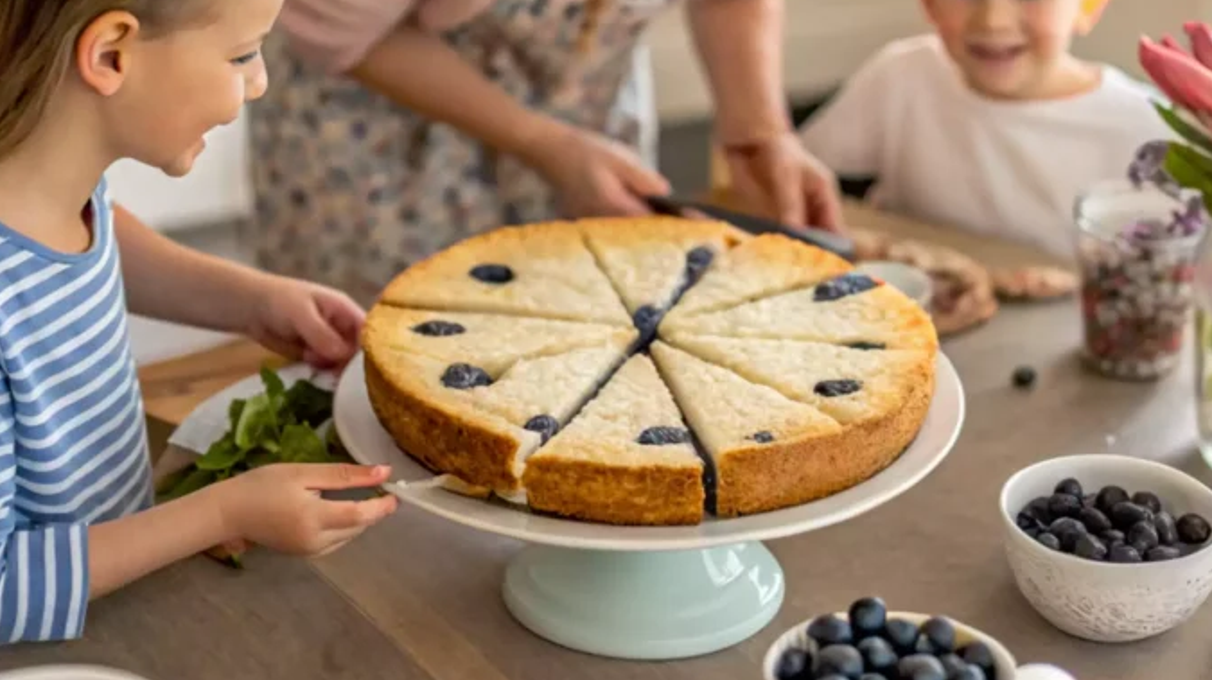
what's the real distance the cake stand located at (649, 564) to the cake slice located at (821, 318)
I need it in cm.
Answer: Just about 18.7 cm.
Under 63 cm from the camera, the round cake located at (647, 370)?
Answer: no
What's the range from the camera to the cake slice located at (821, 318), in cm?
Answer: I'd say 160.2 cm.
